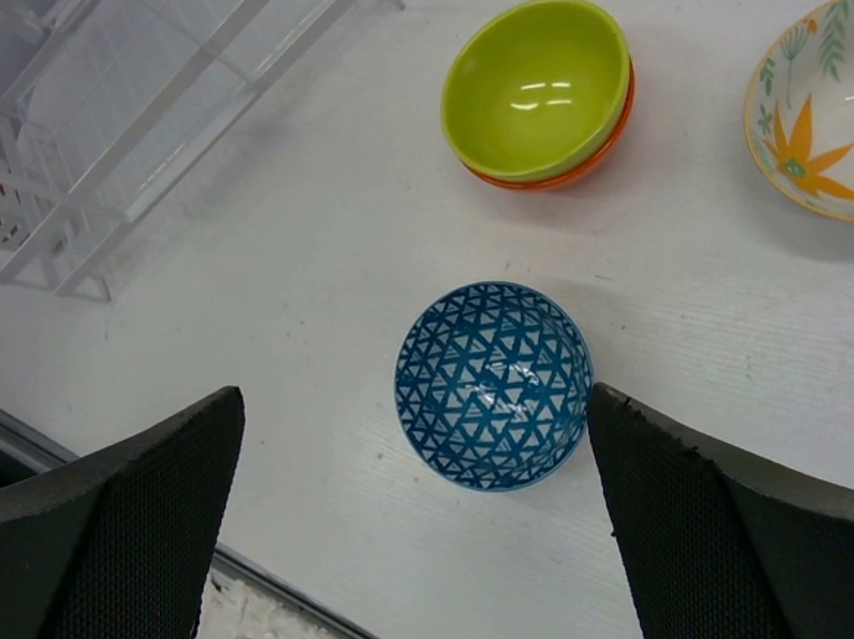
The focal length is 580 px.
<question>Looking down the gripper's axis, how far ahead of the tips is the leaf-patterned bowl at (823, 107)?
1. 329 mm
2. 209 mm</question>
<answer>2.</answer>
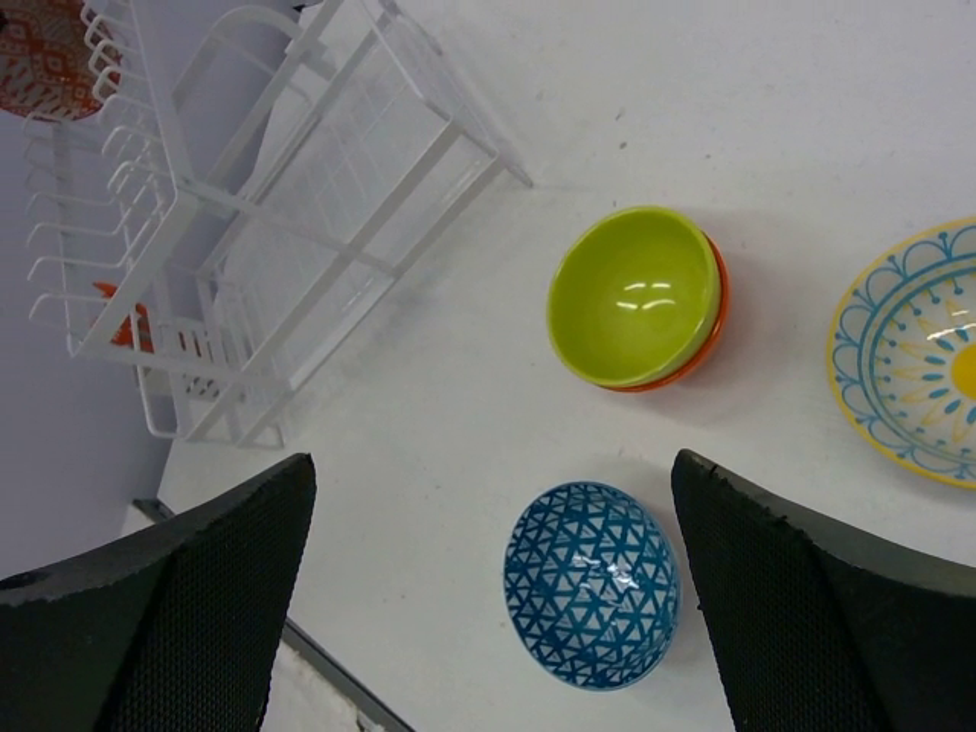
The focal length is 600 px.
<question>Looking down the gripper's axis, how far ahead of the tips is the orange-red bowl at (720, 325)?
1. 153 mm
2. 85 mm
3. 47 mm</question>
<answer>1.</answer>
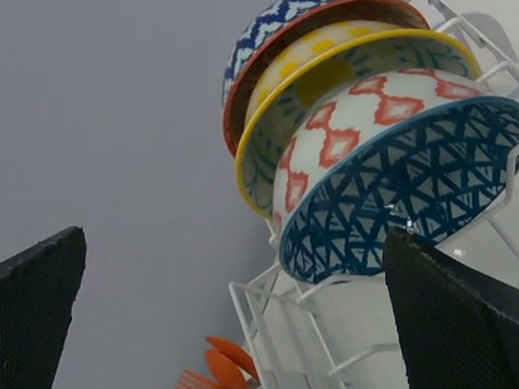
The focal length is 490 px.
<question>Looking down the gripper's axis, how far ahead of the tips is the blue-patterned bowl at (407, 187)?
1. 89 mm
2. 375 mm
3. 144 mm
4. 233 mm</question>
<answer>1.</answer>
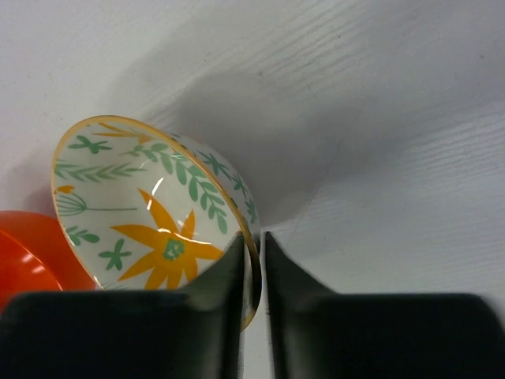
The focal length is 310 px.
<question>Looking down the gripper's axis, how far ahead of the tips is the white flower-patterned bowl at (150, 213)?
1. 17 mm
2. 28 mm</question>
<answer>2.</answer>
